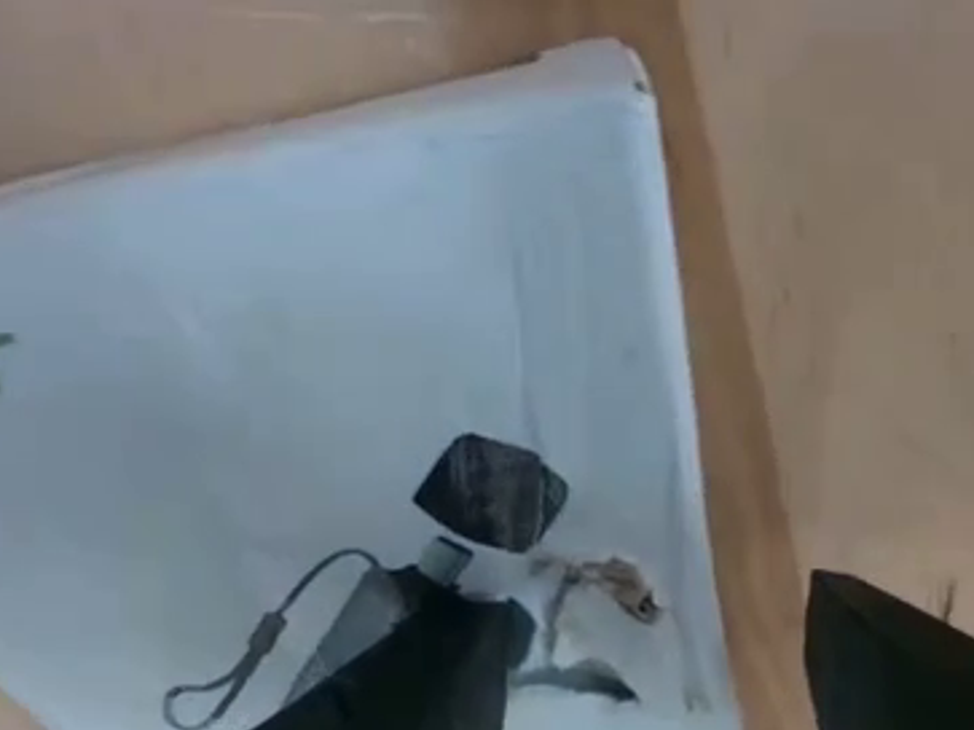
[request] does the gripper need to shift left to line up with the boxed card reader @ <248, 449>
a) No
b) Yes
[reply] b
